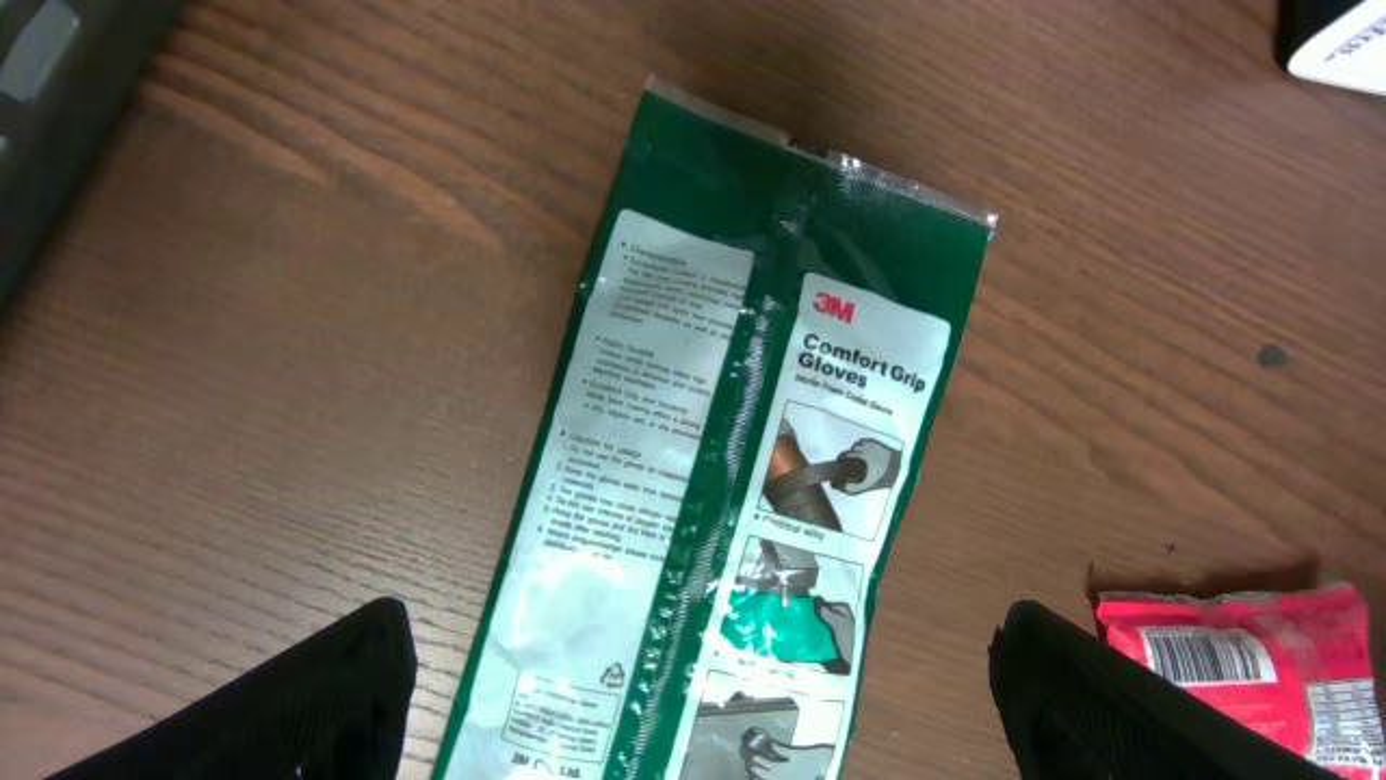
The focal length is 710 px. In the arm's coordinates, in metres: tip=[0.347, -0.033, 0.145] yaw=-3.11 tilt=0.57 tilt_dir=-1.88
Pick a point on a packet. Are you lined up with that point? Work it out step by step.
Packet: at (776, 284)
Where the gripper would land: (606, 524)
Gap right in the image ≈ 0.058 m
Gap up in the image ≈ 0.083 m
Image right, in the arm's axes = (cos(yaw), sin(yaw)) = (cos(-3.11), sin(-3.11)) = (-1.000, -0.032)
Image up, in the arm's axes = (-sin(yaw), cos(yaw)) = (0.032, -1.000)
Move = gap right × image right + gap up × image up = 0.058 × (-1.000, -0.032) + 0.083 × (0.032, -1.000) = (-0.055, -0.085) m
Target = tip + move = (0.347, -0.033) + (-0.055, -0.085) = (0.292, -0.118) m
Distance to move = √((-0.055)² + (-0.085)²) = 0.101 m
Lined up (within 0.02 m)? 0.101 ≥ 0.02, so no
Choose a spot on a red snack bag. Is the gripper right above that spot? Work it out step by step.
Red snack bag: at (1263, 651)
Where the gripper would land: (606, 524)
Gap right in the image ≈ 0.240 m
Gap up in the image ≈ -0.048 m
Image right, in the arm's axes = (cos(yaw), sin(yaw)) = (cos(-3.11), sin(-3.11)) = (-1.000, -0.032)
Image up, in the arm's axes = (-sin(yaw), cos(yaw)) = (0.032, -1.000)
Move = gap right × image right + gap up × image up = 0.240 × (-1.000, -0.032) + (-0.048) × (0.032, -1.000) = (-0.242, 0.040) m
Target = tip + move = (0.347, -0.033) + (-0.242, 0.040) = (0.105, 0.007) m
Distance to move = √((-0.242)² + 0.040²) = 0.245 m
Lined up (within 0.02 m)? 0.245 ≥ 0.02, so no
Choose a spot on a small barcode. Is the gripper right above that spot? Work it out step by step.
Small barcode: at (1200, 657)
Where the gripper would land: (606, 524)
Gap right in the image ≈ 0.216 m
Gap up in the image ≈ -0.050 m
Image right, in the arm's axes = (cos(yaw), sin(yaw)) = (cos(-3.11), sin(-3.11)) = (-1.000, -0.032)
Image up, in the arm's axes = (-sin(yaw), cos(yaw)) = (0.032, -1.000)
Move = gap right × image right + gap up × image up = 0.216 × (-1.000, -0.032) + (-0.050) × (0.032, -1.000) = (-0.218, 0.043) m
Target = tip + move = (0.347, -0.033) + (-0.218, 0.043) = (0.129, 0.010) m
Distance to move = √((-0.218)² + 0.043²) = 0.222 m
Lined up (within 0.02 m)? 0.222 ≥ 0.02, so no
